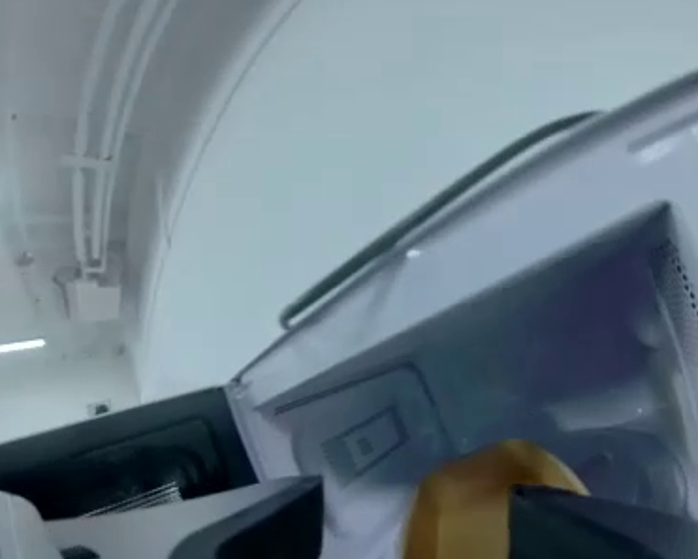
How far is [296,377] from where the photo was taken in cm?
18.1

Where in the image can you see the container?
[469, 552]

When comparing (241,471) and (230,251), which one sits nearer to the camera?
(241,471)

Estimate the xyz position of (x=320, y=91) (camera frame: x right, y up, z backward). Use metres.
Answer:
(-0.094, 0.526, -0.772)

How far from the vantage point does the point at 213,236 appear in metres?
1.271

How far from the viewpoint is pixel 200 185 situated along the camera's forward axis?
1.453 meters

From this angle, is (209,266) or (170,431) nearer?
(170,431)

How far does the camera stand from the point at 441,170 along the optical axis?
498 millimetres

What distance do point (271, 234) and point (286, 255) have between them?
112 mm

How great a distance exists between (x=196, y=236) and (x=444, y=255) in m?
1.585

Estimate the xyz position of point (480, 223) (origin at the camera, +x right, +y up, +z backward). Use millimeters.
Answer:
(48, 23, -101)

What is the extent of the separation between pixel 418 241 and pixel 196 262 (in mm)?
1554

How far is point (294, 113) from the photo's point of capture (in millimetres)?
854

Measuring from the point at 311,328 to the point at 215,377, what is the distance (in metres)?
1.388

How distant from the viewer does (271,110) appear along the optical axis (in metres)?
0.962

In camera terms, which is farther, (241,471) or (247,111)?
(247,111)

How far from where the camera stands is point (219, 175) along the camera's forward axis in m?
1.262

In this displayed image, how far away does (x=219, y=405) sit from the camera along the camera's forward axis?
230 mm
